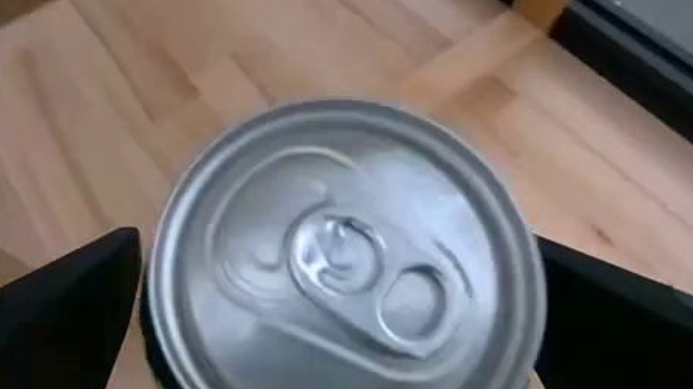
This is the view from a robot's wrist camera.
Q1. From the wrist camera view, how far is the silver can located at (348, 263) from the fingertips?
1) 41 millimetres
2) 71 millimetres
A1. 1

